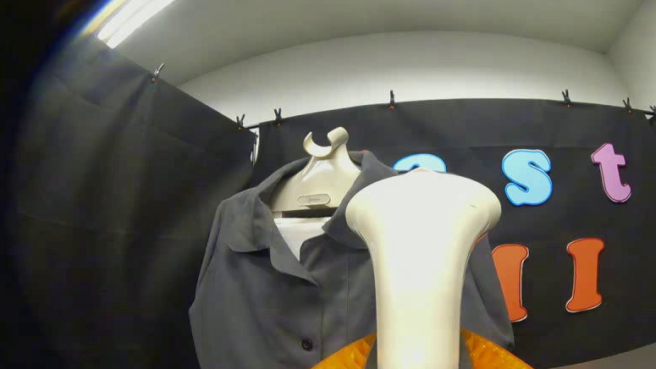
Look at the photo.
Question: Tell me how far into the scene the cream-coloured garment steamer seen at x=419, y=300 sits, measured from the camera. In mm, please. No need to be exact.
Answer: 99 mm

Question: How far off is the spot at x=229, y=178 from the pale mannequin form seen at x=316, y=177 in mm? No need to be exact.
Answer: 928 mm

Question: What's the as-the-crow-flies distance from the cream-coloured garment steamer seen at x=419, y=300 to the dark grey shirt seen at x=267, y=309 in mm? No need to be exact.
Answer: 279 mm

